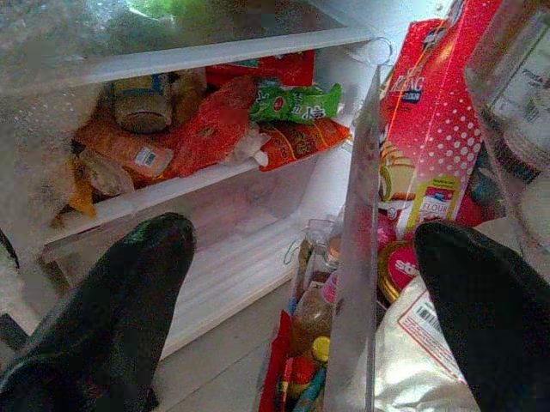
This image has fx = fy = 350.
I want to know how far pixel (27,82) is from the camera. The camera is 25.5 cm from pixel (27,82).
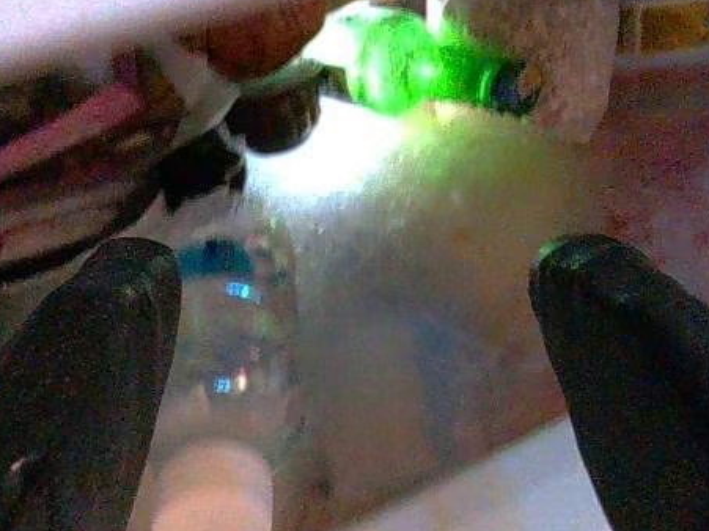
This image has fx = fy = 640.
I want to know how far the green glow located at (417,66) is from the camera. The camera is 39.4 cm from the green glow located at (417,66).
